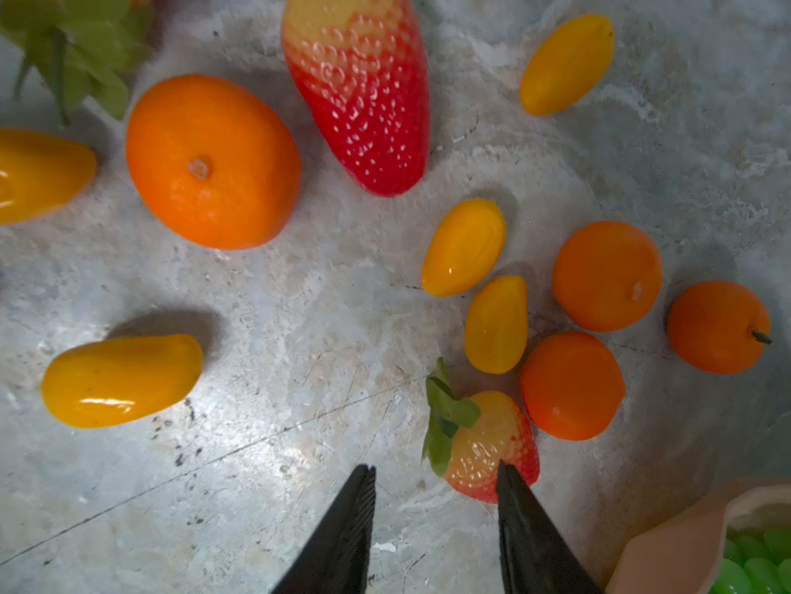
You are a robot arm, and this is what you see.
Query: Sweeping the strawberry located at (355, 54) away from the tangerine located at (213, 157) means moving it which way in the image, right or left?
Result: right
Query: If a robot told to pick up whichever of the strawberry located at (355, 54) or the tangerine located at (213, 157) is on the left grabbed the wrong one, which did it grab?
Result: the strawberry
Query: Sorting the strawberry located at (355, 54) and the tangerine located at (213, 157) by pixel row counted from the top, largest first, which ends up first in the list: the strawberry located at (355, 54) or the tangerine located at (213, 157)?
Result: the tangerine
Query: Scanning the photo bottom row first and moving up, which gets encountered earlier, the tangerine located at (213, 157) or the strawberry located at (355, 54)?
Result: the tangerine
